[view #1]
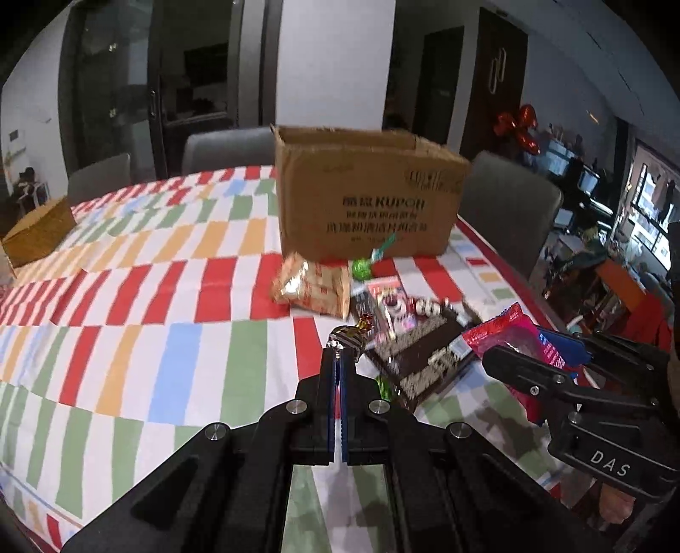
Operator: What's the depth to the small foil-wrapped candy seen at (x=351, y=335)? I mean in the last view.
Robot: 0.153 metres
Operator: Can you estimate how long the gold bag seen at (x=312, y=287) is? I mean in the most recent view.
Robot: 0.080 metres
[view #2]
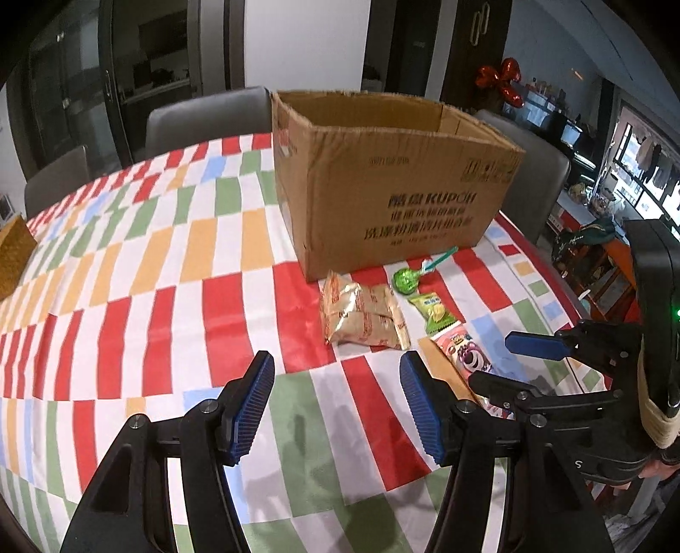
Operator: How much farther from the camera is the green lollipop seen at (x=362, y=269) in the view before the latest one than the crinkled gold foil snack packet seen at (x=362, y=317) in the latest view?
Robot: 0.106 metres
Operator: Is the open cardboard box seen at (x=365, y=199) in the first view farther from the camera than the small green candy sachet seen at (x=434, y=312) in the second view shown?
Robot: yep
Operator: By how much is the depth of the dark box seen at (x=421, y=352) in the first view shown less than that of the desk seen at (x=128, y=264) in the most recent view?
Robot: 0.055 metres
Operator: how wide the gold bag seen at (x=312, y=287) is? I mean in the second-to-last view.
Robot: 0.049 metres
